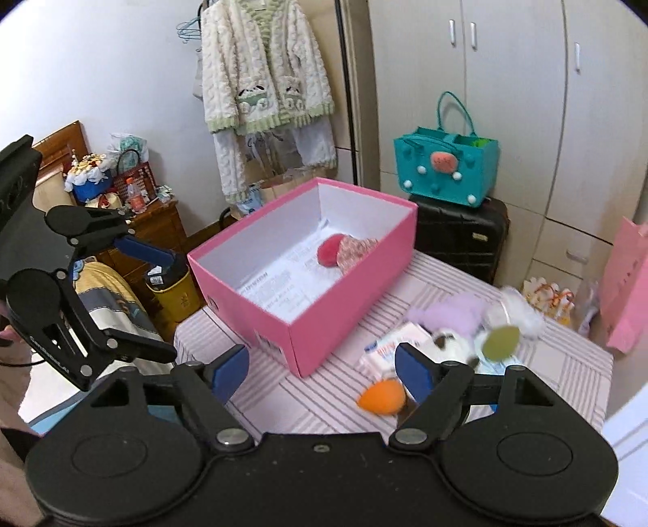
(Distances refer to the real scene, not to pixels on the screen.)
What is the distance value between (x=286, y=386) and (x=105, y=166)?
1353 mm

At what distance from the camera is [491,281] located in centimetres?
98.4

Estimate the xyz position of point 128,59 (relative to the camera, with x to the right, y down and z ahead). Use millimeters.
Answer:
(-946, -1095, 946)

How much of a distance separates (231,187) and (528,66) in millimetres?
1235

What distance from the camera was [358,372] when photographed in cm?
36.3

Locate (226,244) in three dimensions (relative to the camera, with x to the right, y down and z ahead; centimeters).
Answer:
(-14.3, -5.7, 43.9)

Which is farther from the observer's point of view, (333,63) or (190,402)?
(333,63)

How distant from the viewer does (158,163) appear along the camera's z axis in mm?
1386

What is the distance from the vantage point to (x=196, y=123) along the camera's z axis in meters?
1.41

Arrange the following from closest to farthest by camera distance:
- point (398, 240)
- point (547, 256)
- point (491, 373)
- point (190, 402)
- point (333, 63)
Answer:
point (190, 402)
point (491, 373)
point (398, 240)
point (547, 256)
point (333, 63)

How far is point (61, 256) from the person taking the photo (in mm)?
156

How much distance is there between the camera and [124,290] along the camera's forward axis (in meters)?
1.06

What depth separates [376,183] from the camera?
1442mm

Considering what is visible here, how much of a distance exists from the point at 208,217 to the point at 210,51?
1072 mm

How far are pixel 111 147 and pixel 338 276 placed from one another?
4.617ft

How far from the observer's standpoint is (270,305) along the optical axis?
455 millimetres

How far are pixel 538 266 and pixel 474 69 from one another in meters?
0.77

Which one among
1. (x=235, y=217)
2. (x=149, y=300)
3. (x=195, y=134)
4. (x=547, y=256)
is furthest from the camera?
(x=235, y=217)

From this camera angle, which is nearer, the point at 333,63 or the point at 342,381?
the point at 342,381

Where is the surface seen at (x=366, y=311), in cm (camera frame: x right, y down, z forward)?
(6.5, 4.1, 42.4)

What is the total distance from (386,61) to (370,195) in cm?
79.0

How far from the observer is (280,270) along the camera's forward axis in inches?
20.38

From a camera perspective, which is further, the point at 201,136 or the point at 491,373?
the point at 201,136
